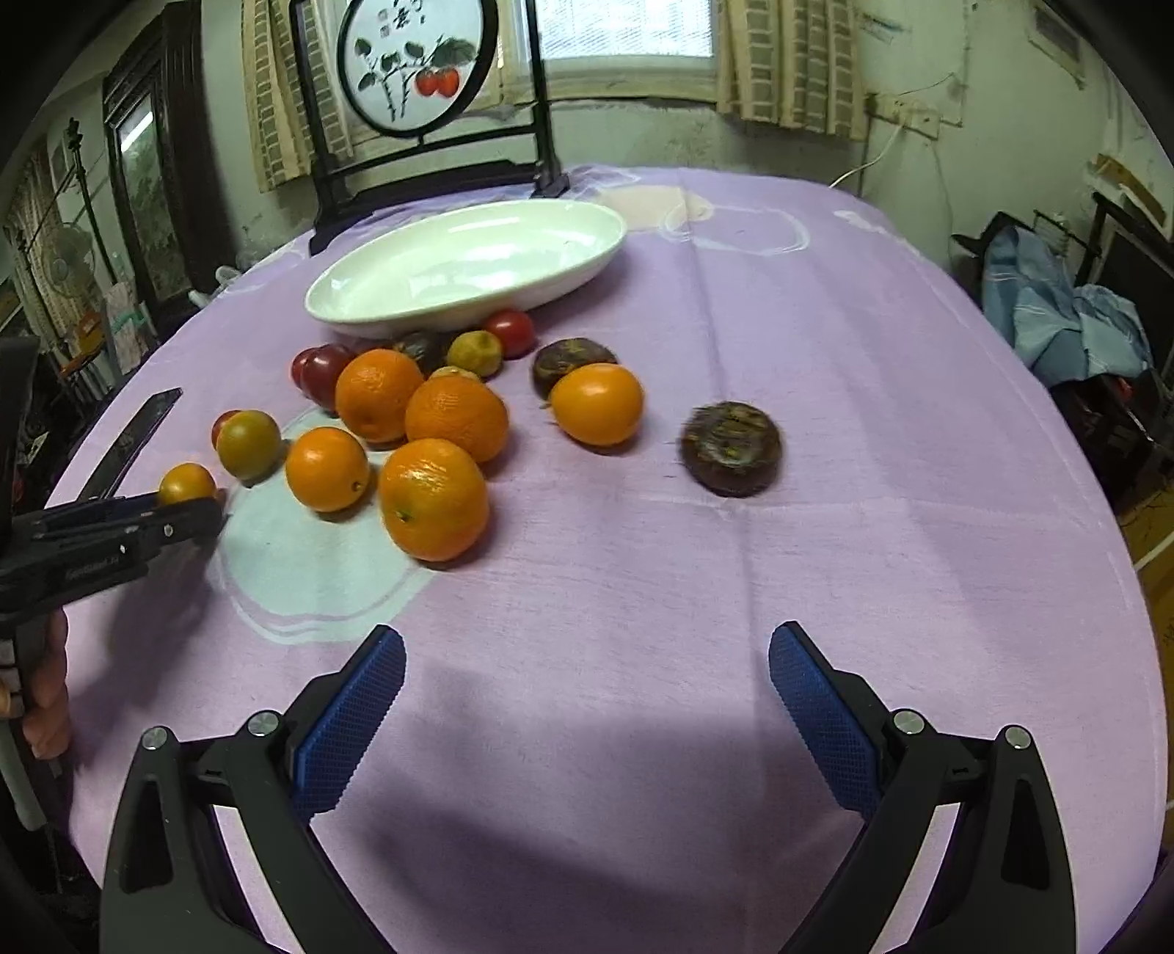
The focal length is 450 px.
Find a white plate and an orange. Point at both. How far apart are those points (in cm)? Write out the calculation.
White plate: at (442, 273), depth ≈ 32.9 cm
Orange: at (434, 494), depth ≈ 14.1 cm
Offset in the image plane ≈ 20.1 cm
Depth offset = 32.9 - 14.1 = 18.8 cm
Total distance = √(offset in the image plane² + depth offset²) = √(20.1² + 18.8²) = 27.5 cm
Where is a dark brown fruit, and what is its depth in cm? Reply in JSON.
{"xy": [731, 448], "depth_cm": 16.7}
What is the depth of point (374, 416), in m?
0.187
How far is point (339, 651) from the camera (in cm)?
13.9
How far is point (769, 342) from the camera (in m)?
0.237
